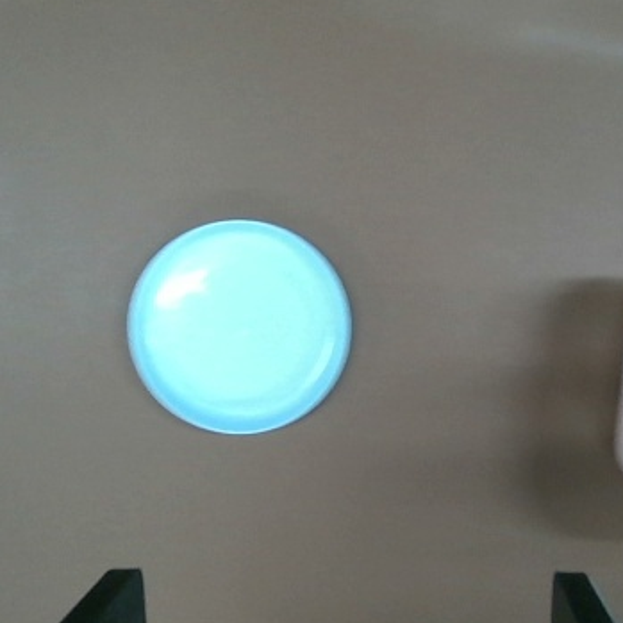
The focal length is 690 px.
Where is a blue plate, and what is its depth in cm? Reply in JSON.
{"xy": [240, 307], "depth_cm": 61.3}
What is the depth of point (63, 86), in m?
0.586
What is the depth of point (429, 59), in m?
0.635
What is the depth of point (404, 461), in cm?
64.9
